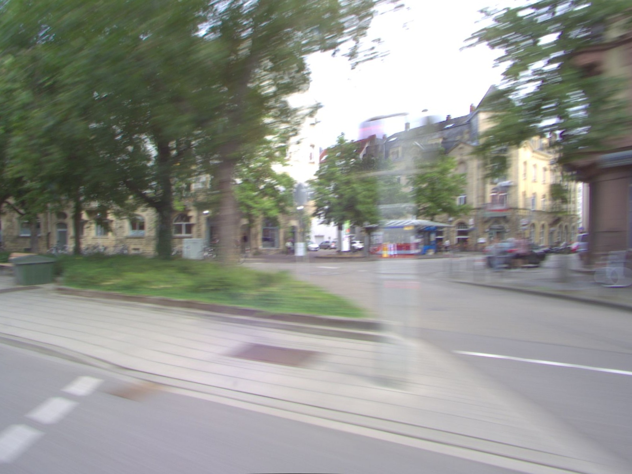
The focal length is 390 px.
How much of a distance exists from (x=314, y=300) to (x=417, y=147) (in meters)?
3.78

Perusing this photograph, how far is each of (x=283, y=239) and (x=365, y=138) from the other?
33540 mm

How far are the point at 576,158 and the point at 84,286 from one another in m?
17.2

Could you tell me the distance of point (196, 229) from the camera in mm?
34529

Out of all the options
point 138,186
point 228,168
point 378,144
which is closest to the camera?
point 378,144

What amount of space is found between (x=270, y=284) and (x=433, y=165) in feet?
17.1

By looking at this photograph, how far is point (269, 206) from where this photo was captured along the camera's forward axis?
2591cm

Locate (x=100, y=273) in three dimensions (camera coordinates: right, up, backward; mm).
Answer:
(-5510, -888, -9558)

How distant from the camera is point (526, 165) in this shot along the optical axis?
5150 cm

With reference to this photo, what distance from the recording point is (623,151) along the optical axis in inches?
573

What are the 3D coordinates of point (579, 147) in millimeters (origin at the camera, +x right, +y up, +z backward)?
(7890, 2595, -12217)

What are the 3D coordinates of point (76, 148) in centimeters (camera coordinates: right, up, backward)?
(-855, 305, -1342)

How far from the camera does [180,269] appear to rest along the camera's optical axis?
1128cm

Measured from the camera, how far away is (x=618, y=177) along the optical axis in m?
14.6

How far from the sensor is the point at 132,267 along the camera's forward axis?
1017 centimetres

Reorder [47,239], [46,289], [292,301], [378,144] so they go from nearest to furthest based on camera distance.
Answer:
[378,144]
[292,301]
[46,289]
[47,239]

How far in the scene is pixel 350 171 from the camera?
31.6 meters

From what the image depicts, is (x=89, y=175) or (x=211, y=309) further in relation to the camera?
(x=89, y=175)

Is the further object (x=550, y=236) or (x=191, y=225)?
(x=550, y=236)

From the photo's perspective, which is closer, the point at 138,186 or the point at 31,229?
the point at 138,186

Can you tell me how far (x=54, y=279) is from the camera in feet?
38.9

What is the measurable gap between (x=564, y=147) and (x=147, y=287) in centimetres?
1300

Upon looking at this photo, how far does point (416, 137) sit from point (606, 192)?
14.8 m
